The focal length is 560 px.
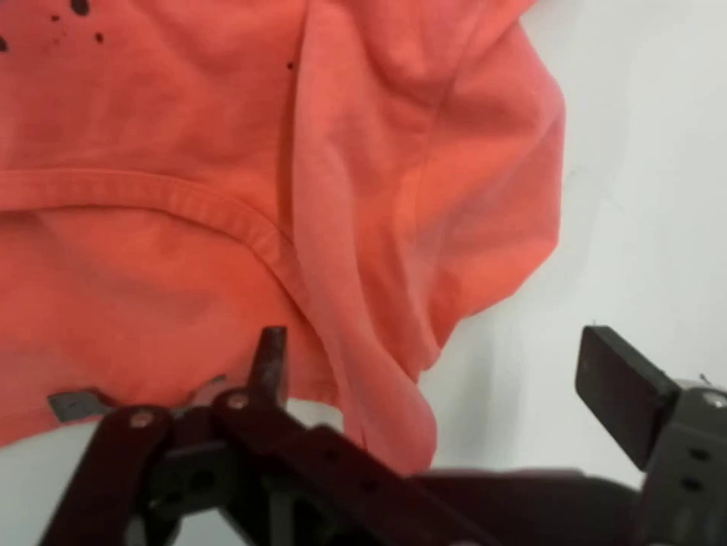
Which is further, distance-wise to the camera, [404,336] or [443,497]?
[404,336]

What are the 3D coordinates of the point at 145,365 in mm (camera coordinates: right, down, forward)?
(-77, 33, 190)

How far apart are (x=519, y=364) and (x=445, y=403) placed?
34 mm

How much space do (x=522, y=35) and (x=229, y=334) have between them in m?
0.14

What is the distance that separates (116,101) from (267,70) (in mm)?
45

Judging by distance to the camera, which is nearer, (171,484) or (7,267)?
(171,484)

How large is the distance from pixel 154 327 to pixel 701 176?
0.680 ft

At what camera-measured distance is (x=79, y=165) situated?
16.2 cm

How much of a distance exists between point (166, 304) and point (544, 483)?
5.30 inches

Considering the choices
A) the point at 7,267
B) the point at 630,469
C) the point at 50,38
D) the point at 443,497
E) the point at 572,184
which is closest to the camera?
the point at 443,497

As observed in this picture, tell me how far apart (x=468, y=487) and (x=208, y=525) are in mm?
167

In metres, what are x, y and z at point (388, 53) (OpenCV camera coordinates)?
(0.007, -0.064, 0.163)

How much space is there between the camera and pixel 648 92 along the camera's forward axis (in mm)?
204

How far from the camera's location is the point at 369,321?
19.4 centimetres

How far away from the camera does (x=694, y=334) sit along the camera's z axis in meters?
0.24

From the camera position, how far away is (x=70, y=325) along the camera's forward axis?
0.602ft

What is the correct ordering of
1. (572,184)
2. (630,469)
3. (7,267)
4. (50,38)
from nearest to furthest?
(50,38)
(7,267)
(572,184)
(630,469)

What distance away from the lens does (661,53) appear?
201 mm

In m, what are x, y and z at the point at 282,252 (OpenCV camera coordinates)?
(-0.027, -0.007, 0.187)

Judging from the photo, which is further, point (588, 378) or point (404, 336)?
point (404, 336)

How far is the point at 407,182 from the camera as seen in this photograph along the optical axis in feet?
0.59

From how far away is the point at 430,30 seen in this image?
16.2cm

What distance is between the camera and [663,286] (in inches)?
9.01
